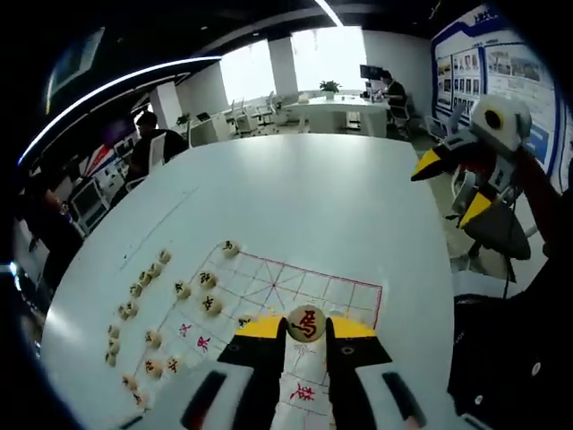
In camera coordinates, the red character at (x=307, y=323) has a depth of eleven centimetres.
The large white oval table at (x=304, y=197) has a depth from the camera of thirty-four centimetres.
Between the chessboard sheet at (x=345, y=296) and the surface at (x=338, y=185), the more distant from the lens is the surface at (x=338, y=185).
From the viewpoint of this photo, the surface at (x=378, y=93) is two hundred one centimetres away.
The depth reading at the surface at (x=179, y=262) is twenty-six centimetres.
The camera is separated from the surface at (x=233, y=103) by three hundred thirty-one centimetres.
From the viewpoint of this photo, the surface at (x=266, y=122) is three hundred seventy-eight centimetres away.
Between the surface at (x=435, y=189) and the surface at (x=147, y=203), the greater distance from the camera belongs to the surface at (x=435, y=189).
